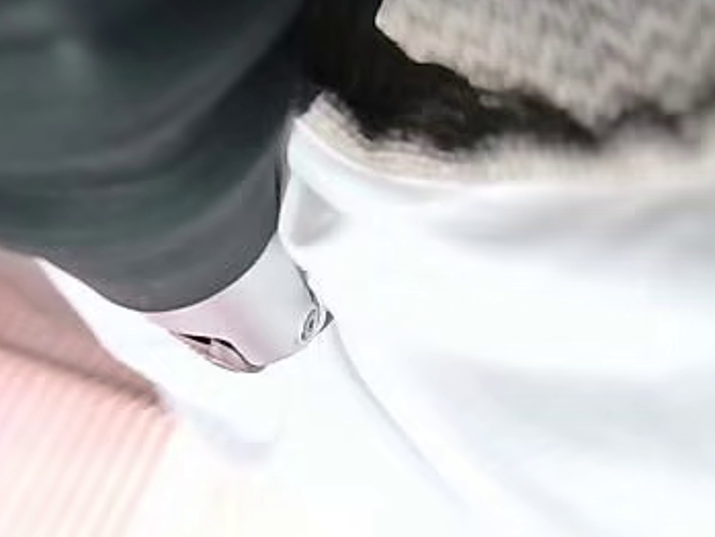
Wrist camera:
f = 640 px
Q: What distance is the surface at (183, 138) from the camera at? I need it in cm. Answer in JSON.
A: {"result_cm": 9.9}
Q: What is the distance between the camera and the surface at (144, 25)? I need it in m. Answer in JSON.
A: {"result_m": 0.078}
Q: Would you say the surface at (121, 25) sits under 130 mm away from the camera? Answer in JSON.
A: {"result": true}
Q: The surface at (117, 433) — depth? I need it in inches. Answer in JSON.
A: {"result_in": 66.2}
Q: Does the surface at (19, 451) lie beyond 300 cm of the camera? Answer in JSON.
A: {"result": false}
